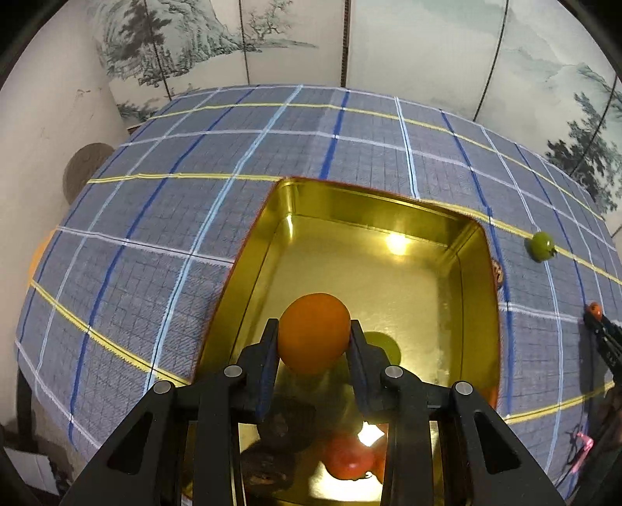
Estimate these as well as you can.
### What's the grasp width for the orange round fruit? I need it in mm. Digits only.
33

### What's the depth to the red tomato? I need it in mm. Digits only.
105

### What's the distance from my viewpoint to the orange round fruit? I need it in mm. Digits only.
102

### Estimate the distance between the camera and the open gold tin. I need it in mm. Digits only.
153

